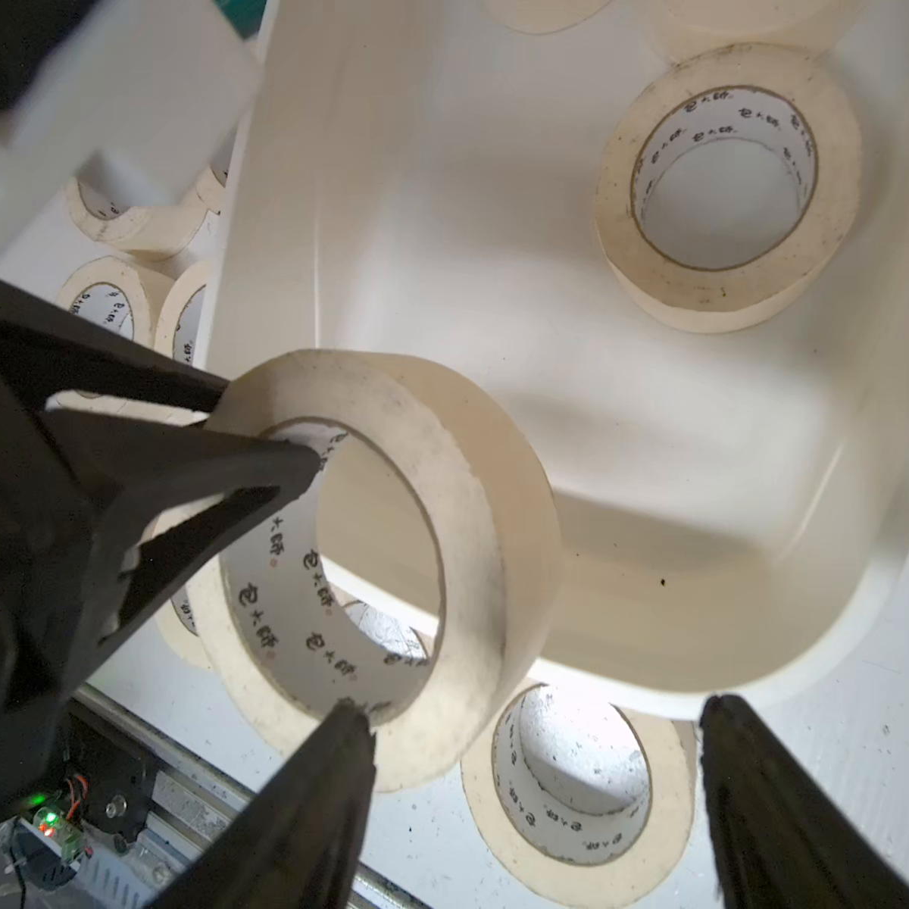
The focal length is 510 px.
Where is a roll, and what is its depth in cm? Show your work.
Location: (751, 92)
Edges: (632, 105), (824, 264)
Span in pixels = √((824 - 632)² + (264 - 105)²) = 249 px
True span ≈ 11.7 cm
Depth = focal length × true span / span in pixels = 510 × 11.7 / 249 = 24.0 cm
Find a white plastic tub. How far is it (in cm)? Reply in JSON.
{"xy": [741, 456], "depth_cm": 25.8}
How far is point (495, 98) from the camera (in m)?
0.311
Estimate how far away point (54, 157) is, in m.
0.064
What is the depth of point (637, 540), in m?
0.273
